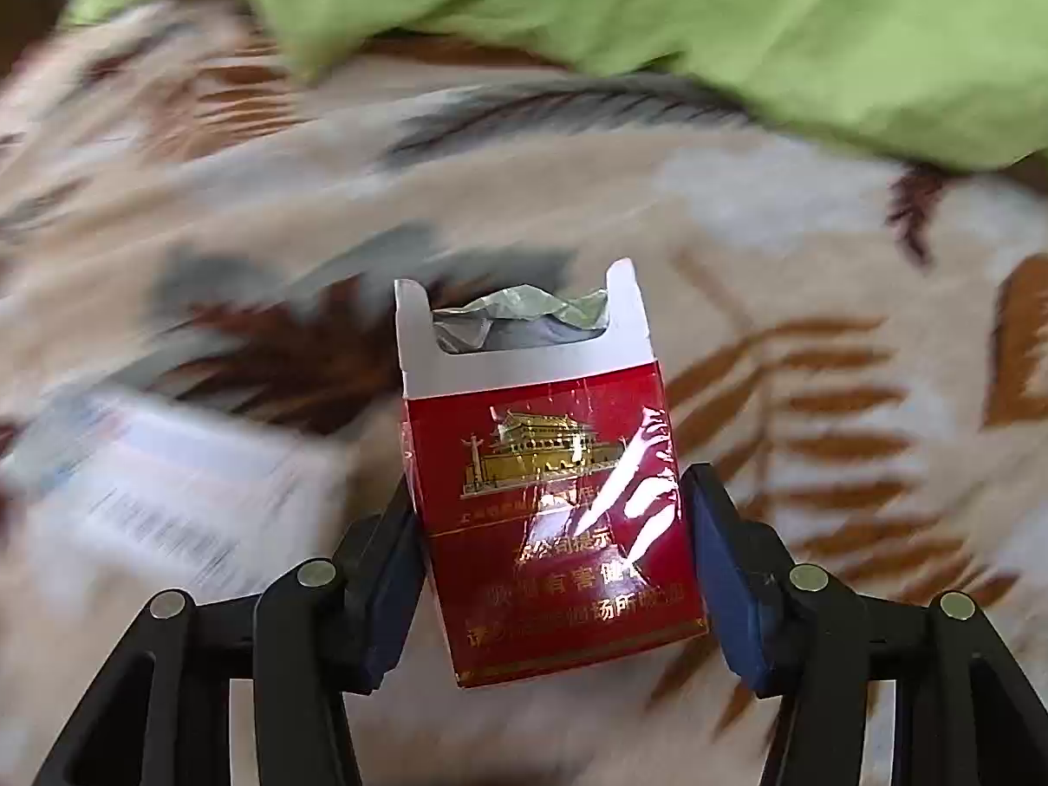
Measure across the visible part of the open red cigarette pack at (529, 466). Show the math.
Actual size ≈ 5.3 cm
Edge pixels: (408, 490), (673, 438)
Apparent size = √((673 − 408)² + (490 − 438)²) = 270 px
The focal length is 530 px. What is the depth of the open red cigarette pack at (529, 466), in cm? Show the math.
Depth = focal length × actual size ÷ apparent size = 530 × 5.3 ÷ 270 = 10.4 cm
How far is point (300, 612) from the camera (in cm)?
6.4
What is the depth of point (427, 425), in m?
0.099
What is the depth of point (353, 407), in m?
0.149
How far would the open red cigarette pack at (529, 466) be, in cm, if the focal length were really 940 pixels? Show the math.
Depth = focal length × actual size ÷ apparent size = 940 × 5.3 ÷ 270 = 18.5 cm
